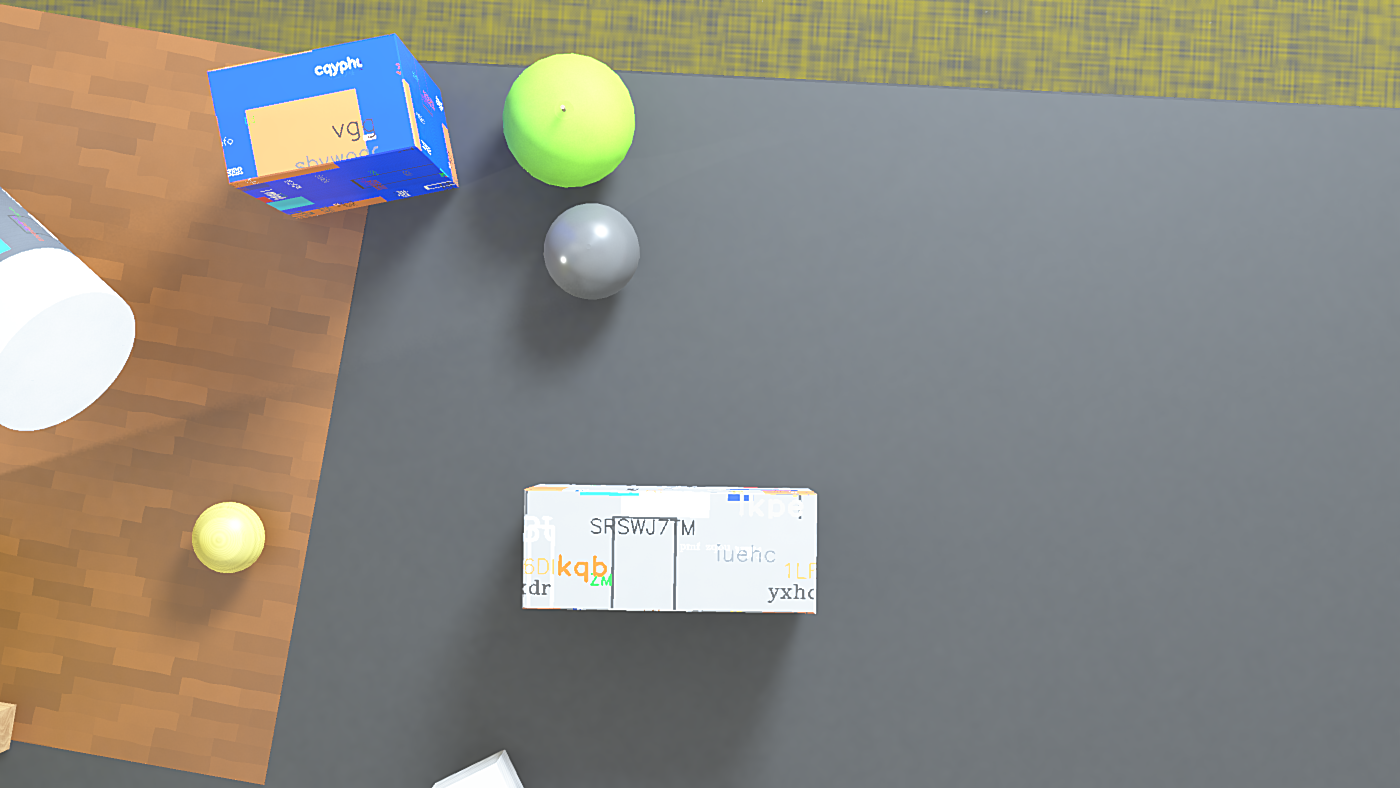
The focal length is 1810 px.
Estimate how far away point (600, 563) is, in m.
1.017
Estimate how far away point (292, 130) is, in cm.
95.7
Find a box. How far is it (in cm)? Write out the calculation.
Location: (669, 548)
Edges: (524, 546), (815, 551)
Apparent size = sqrt((815 - 524)^2 + (551 - 546)^2) = 291 px
Real size: about 16.4 cm
Distance = focal length * real size / apparent size = 1810 * 16.4 / 291 = 102.0 cm
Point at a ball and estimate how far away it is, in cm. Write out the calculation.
Location: (591, 251)
Edges: (592, 203), (592, 298)
Apparent size = 298 - 203 = 95 px
Real size: about 5.6 cm
Distance = focal length * real size / apparent size = 1810 * 5.6 / 95 = 106.7 cm
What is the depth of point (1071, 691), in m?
1.110
